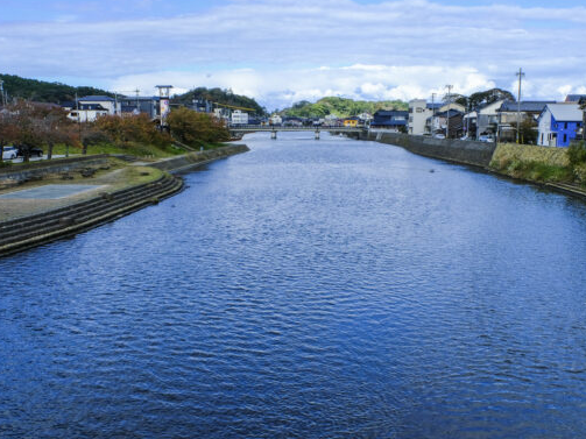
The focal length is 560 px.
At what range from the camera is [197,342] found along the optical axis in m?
15.3

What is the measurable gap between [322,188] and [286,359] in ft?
128

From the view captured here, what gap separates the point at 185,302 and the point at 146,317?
1.74m

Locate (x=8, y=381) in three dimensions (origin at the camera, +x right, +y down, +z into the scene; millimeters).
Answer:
(-6572, 3754, 13082)

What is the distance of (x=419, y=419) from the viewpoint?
11452mm

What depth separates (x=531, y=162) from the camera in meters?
58.5

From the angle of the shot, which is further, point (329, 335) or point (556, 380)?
point (329, 335)

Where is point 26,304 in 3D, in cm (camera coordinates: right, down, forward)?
(-861, 276, 1828)

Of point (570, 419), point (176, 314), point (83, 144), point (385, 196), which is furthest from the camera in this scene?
point (83, 144)

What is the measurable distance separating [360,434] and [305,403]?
163 centimetres

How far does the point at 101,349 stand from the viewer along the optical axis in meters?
14.9

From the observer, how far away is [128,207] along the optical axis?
37581 millimetres

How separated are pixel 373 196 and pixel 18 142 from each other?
28.7m

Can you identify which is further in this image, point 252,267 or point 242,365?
point 252,267

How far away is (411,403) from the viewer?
12.1m

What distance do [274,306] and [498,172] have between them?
54040mm

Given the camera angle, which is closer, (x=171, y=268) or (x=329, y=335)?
(x=329, y=335)

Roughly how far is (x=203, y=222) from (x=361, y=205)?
42.7 feet

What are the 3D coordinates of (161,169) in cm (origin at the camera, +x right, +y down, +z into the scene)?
(-1435, -545, 6156)

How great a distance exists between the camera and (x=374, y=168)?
75.2 m

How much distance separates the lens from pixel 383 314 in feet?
57.1

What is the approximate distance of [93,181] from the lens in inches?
1758

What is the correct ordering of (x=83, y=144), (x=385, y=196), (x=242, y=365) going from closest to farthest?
(x=242, y=365), (x=385, y=196), (x=83, y=144)
